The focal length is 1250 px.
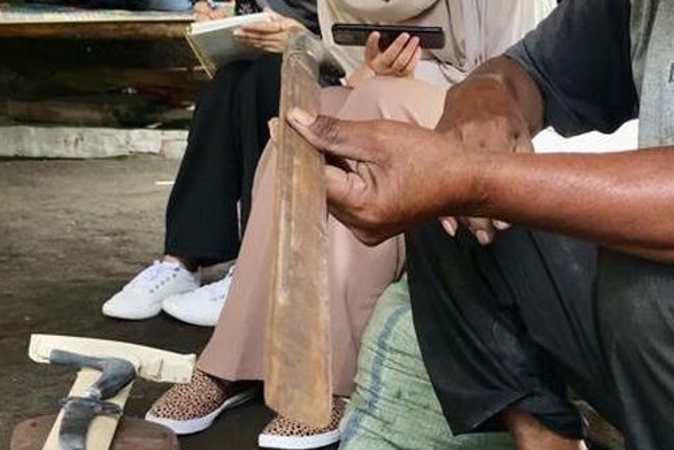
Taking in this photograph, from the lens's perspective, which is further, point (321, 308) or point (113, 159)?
point (113, 159)

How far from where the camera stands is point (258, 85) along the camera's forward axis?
3.19m

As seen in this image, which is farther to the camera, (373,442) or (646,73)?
(373,442)

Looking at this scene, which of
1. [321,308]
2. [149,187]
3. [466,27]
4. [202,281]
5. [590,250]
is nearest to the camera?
[321,308]

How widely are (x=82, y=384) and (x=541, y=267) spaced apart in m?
0.64

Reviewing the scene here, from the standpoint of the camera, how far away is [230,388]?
2.70 metres

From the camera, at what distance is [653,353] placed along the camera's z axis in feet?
4.68

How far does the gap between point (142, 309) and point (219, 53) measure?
72 cm

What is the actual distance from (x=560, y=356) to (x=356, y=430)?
0.71 metres

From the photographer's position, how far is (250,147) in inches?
126

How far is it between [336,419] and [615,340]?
1.16 m

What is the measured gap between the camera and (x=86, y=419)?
5.04 feet

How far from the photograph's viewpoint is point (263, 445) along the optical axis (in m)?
2.52

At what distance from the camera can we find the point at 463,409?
1926 mm

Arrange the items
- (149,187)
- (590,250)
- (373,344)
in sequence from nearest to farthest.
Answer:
(590,250) → (373,344) → (149,187)

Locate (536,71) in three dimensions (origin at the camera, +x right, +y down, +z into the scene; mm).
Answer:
(331, -254, 2044)

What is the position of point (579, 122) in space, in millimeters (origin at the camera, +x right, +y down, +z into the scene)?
(402, -169, 2040)

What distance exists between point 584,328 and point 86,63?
575 centimetres

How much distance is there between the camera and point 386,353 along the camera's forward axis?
7.74ft

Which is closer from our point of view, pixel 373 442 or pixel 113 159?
pixel 373 442

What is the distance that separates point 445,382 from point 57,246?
260 centimetres

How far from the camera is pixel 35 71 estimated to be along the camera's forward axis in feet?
23.1

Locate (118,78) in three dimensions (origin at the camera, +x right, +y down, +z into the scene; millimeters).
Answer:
(-1168, -794, 6883)
